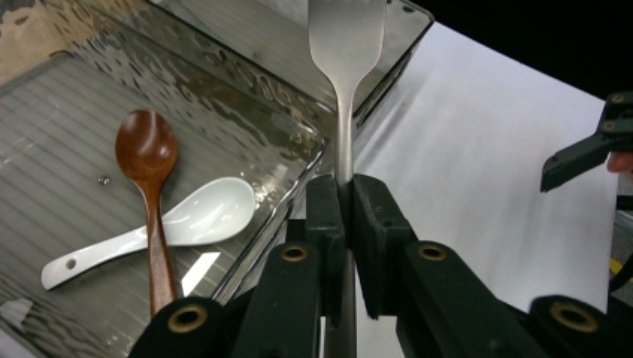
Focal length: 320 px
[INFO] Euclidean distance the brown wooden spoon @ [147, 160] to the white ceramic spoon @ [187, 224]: 5.6 cm
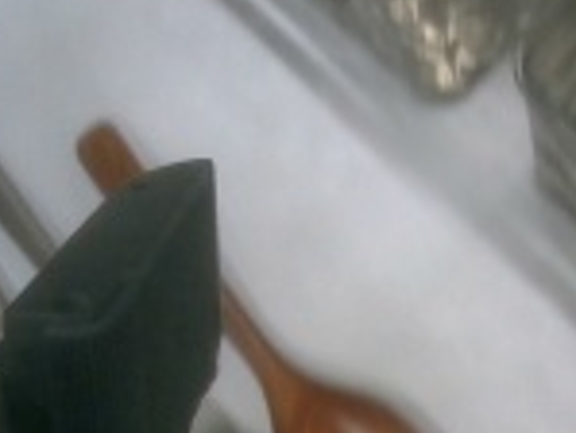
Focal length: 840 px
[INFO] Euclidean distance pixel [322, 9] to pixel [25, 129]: 11.1 cm
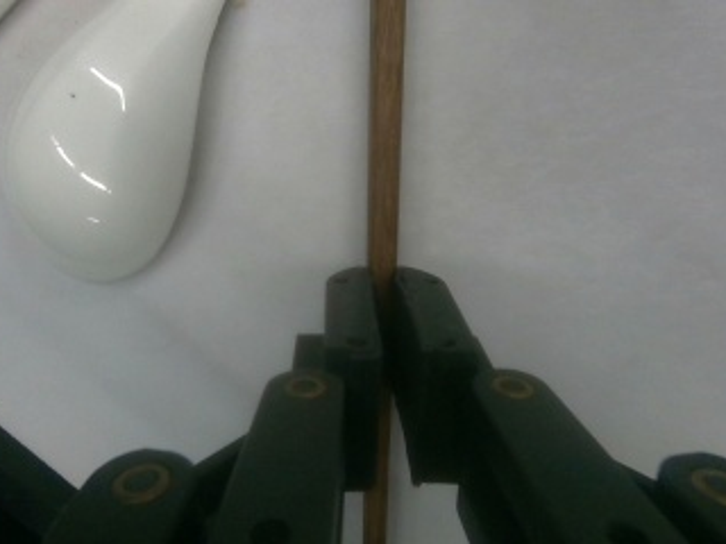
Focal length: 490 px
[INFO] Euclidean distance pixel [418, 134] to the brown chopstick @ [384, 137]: 0.7 cm
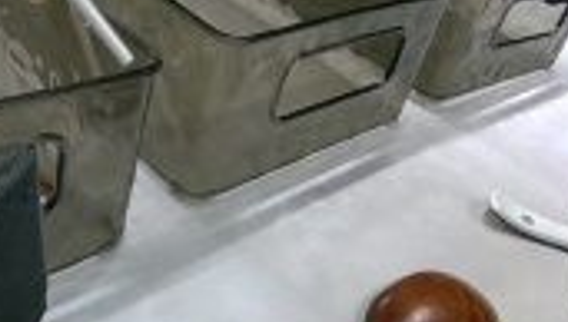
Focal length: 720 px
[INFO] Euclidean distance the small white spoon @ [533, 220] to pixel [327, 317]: 12.6 cm
